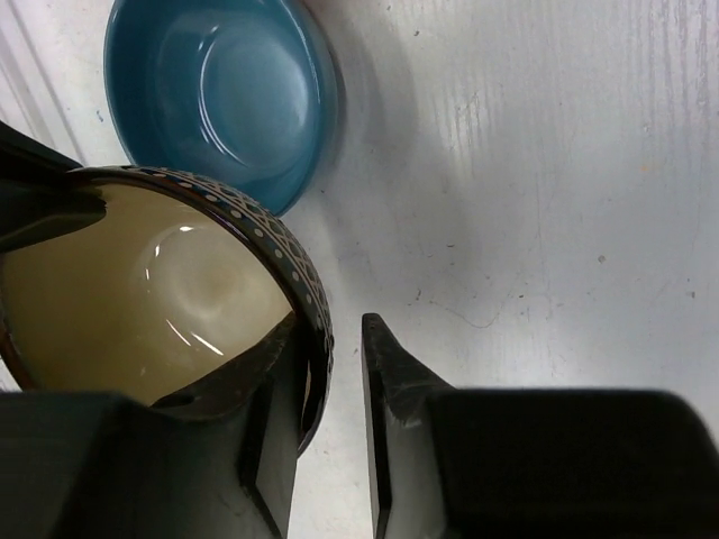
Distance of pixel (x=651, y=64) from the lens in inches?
6.3
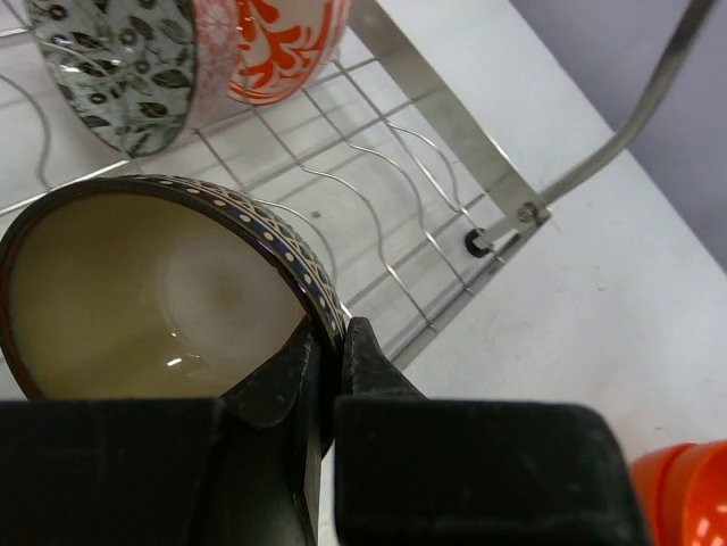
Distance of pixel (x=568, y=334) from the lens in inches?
14.1
